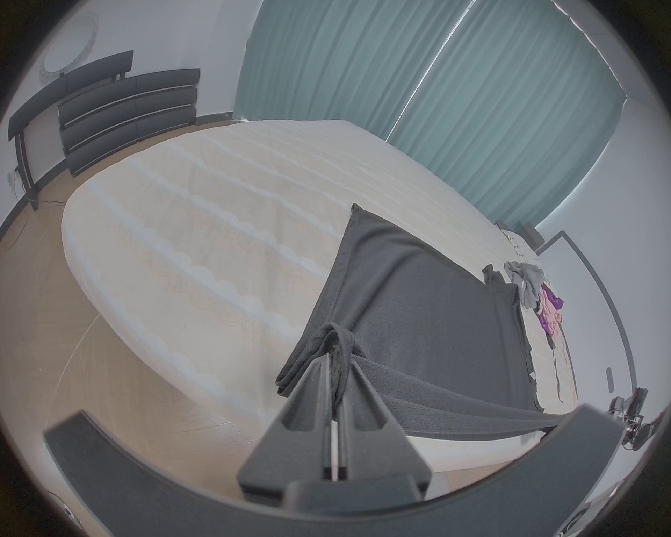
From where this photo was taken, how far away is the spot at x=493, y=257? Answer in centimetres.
58.2 centimetres
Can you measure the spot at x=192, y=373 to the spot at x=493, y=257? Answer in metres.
0.893 metres
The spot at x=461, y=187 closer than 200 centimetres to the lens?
yes
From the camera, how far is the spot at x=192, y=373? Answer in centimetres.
10.9 centimetres
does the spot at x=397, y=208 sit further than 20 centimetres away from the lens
yes
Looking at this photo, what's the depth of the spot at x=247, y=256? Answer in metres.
0.183 metres
